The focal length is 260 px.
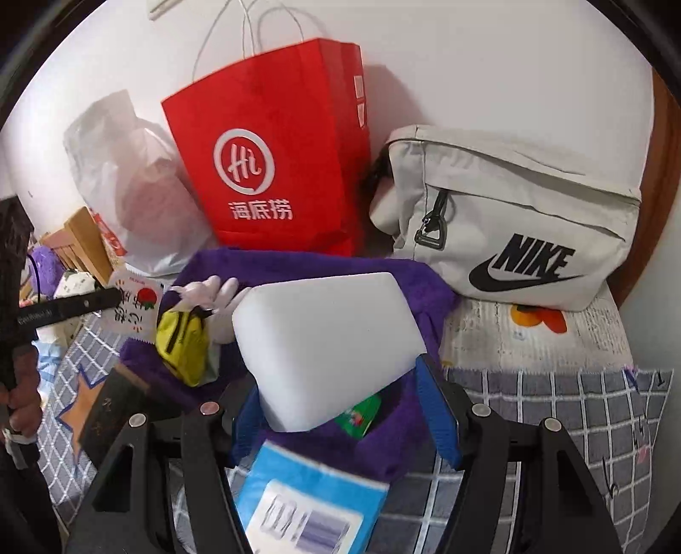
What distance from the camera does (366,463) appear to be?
0.15 m

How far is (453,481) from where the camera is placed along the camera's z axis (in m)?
0.15

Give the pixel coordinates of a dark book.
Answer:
(113, 404)

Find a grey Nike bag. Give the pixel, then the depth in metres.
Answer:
(510,222), 0.209 metres

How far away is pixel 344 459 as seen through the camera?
162 millimetres

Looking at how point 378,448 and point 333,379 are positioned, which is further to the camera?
point 378,448

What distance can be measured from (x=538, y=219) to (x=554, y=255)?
1.69 inches

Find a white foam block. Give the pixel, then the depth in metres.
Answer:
[327,333], 0.103 metres

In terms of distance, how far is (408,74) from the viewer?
24.0 centimetres

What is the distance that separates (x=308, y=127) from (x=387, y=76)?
0.490ft

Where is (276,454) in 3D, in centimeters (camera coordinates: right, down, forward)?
(-4.6, 10.8, 14.5)

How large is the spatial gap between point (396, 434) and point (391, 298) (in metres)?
0.11

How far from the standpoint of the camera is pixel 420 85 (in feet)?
0.81

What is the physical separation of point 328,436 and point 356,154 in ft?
0.95

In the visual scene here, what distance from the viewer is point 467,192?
8.49 inches

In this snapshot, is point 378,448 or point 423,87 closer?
point 378,448

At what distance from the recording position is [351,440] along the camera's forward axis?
196 mm

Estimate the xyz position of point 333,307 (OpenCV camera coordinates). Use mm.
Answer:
(-5, 7, 110)

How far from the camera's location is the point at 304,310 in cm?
10.3

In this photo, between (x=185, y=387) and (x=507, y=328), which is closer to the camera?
(x=185, y=387)

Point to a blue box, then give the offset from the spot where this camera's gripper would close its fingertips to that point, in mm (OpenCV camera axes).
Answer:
(306,503), offset (-25, 93, -10)

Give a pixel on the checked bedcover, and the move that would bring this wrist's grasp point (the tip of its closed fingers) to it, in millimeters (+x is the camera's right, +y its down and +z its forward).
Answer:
(553,404), offset (206, 78, 52)
